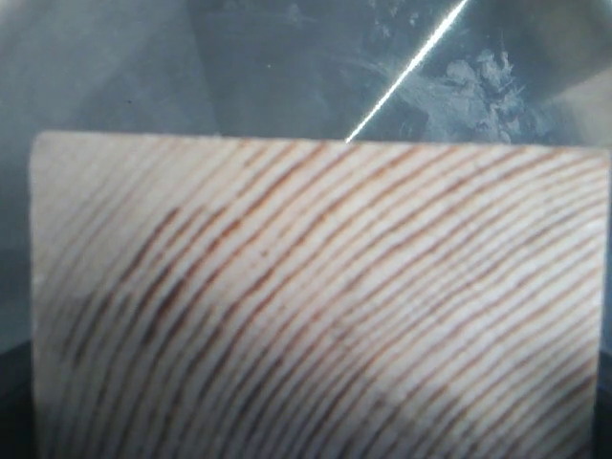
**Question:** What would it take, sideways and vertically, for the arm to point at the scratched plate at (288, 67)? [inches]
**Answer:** 0.2 left, then 2.5 up

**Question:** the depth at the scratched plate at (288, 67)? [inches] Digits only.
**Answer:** 5.7

